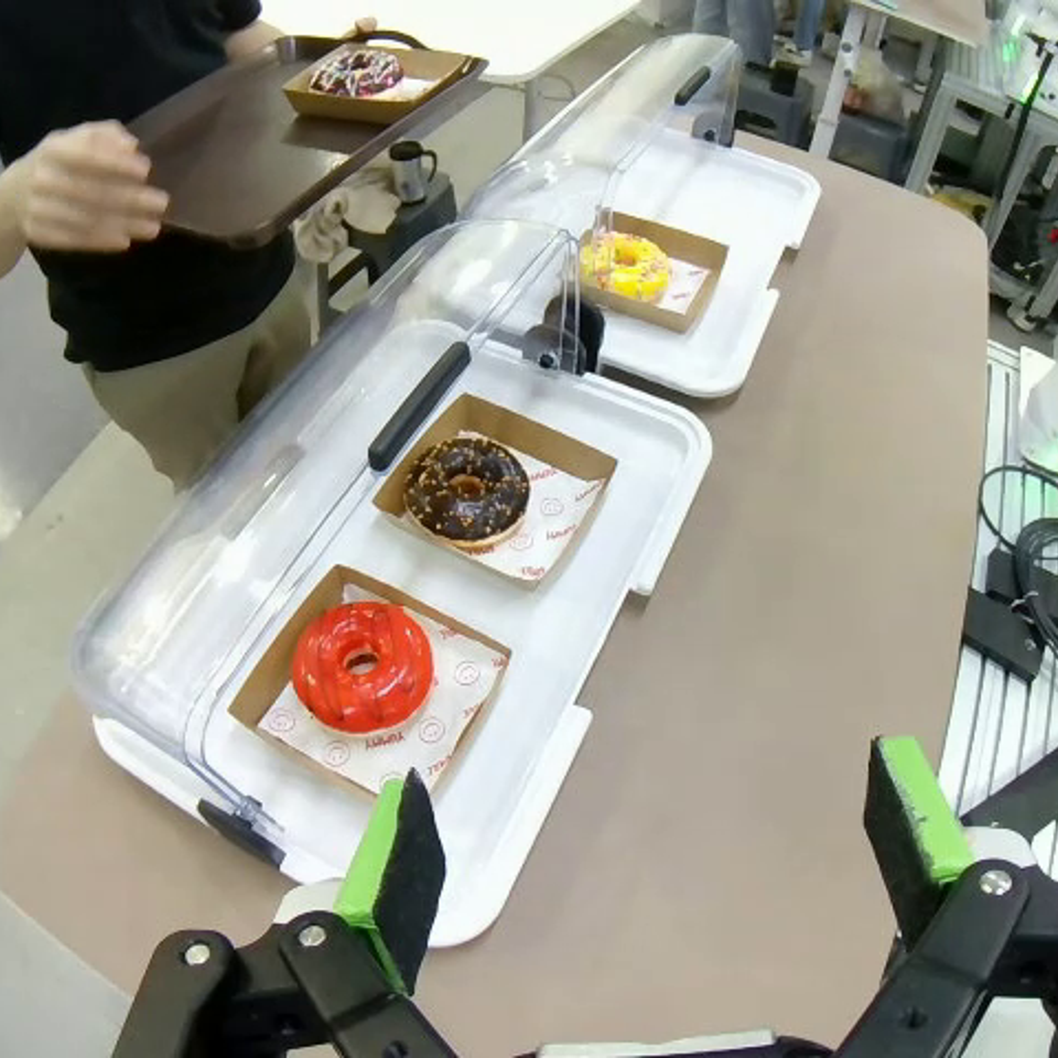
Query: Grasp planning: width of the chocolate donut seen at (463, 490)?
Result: about 9.3cm
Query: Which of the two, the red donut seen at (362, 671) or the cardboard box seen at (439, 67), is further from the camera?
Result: the cardboard box
